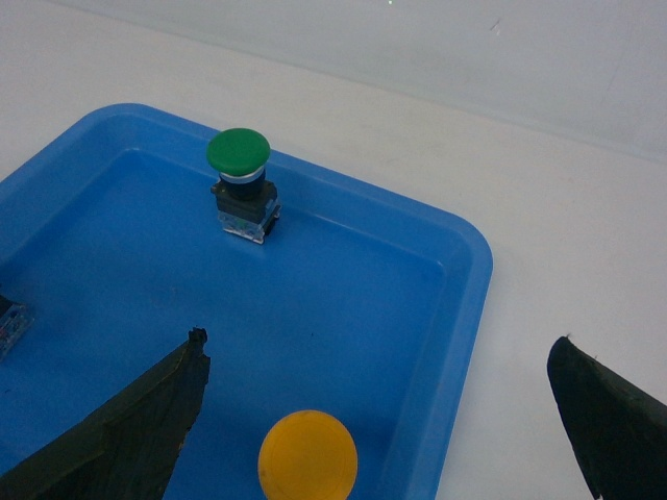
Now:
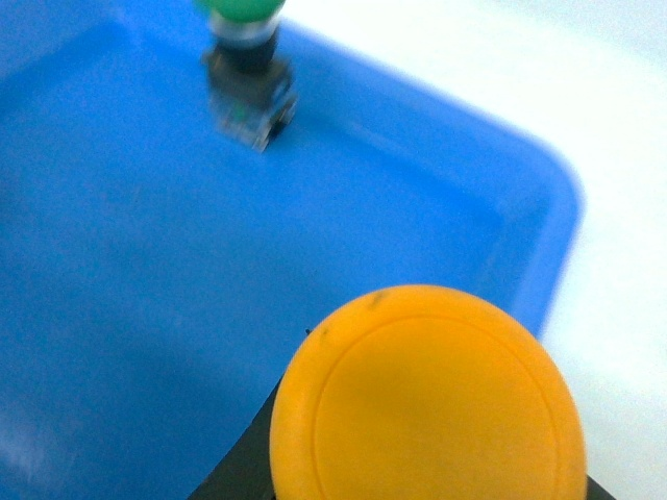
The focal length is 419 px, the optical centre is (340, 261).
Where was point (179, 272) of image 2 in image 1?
[216, 346]
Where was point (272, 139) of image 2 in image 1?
[266, 235]
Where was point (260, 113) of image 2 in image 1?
[255, 224]
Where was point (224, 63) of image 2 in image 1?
[228, 194]
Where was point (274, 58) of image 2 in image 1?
[264, 182]
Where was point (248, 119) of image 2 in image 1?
[247, 228]
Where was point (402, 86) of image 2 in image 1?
[358, 185]
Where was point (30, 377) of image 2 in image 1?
hidden
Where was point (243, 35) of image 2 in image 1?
[244, 178]
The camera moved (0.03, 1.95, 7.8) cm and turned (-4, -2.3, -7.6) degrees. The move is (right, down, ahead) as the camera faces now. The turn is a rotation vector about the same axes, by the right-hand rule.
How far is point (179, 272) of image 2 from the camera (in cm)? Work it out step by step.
Same point in image 1: (216, 346)
Lens distortion: small
Without the rotation = (216, 346) rotated by (4, 2.3, 7.6) degrees = (227, 300)
Parallax in x = 227 - 179 = 48 px
Pixels from centre = 227 - 340 = -113 px
Depth = (focal length * move right - pixels from centre * move ahead) / parallax = (419 * 0.03 - (-113) * 7.8) / 48 = (12.57 - (-881.4)) / 48 = 893.97 / 48 = 18.6 cm
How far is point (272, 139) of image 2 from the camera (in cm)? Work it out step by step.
Same point in image 1: (266, 235)
Lens distortion: small
Without the rotation = (266, 235) rotated by (4, 2.3, 7.6) degrees = (289, 197)
Parallax in y = 197 - 139 = 58 px
Pixels from centre = 197 - 261 = -64 px
Depth = (focal length * move down - pixels from centre * move ahead) / parallax = (419 * 1.95 - (-64) * 7.8) / 58 = (817.05 - (-499.2)) / 58 = 1316.25 / 58 = 22.7 cm
